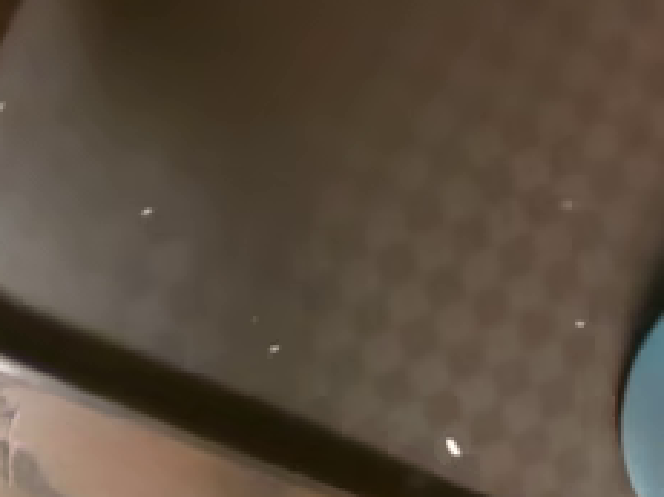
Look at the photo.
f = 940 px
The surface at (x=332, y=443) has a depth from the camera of 29 centimetres.
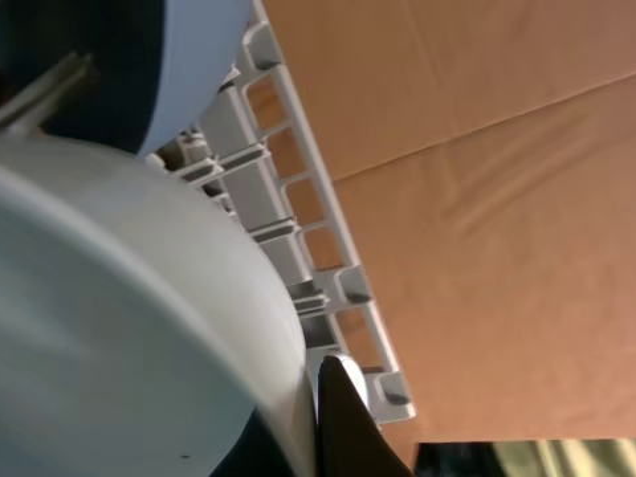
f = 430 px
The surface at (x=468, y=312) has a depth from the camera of 53 centimetres.
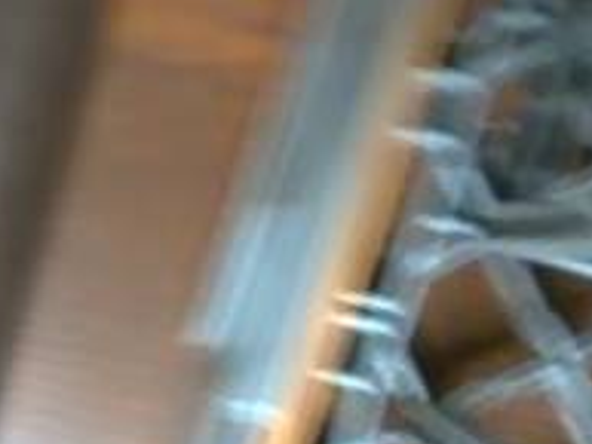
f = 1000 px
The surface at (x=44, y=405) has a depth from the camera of 28 centimetres.
